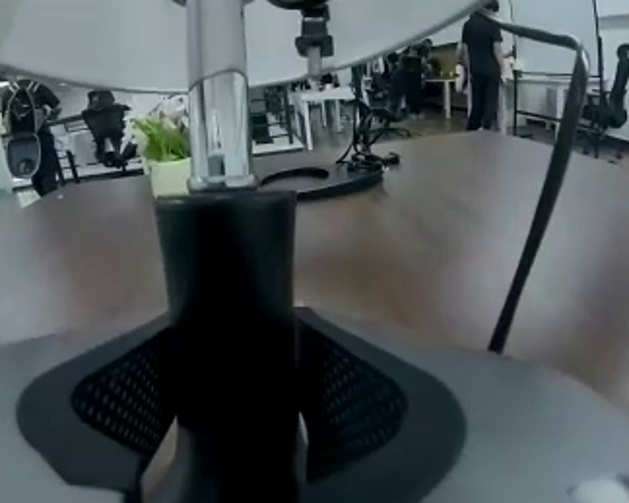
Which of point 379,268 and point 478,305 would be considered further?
point 379,268

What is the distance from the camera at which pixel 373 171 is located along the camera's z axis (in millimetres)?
445

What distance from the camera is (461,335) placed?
20.1cm

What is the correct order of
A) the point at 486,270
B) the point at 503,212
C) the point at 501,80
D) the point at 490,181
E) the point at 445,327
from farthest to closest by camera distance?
the point at 501,80 > the point at 490,181 > the point at 503,212 > the point at 486,270 > the point at 445,327

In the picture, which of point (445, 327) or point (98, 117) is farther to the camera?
point (98, 117)

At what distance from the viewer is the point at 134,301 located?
0.785 ft

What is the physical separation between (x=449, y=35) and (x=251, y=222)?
5608 mm

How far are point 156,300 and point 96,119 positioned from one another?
3.452 m

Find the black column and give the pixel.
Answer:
(226, 319)

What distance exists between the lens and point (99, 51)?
100mm

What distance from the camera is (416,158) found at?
54.7cm

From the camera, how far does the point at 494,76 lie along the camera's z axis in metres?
2.739

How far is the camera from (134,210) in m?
0.429

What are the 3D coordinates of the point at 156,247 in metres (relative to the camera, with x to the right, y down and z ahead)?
(-0.187, 0.003, 0.323)

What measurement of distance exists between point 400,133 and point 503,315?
401.0 cm

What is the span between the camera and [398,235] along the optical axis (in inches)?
12.53

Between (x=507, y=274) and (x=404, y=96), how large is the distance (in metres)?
3.965

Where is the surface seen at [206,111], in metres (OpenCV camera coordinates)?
(-0.031, -0.040, 0.074)
